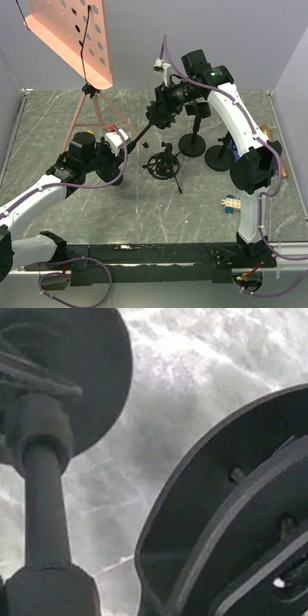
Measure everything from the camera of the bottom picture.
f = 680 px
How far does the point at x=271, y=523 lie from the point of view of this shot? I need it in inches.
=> I'd say 4.8 inches.
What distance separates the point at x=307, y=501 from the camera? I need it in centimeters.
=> 12.2 centimeters from the camera.
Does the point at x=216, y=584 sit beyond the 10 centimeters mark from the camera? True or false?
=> true
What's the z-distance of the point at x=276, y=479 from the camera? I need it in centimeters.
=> Looks like 12.0 centimeters.
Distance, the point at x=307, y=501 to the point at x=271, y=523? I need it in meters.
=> 0.008 meters
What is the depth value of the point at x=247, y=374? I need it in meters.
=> Maybe 0.417 meters.
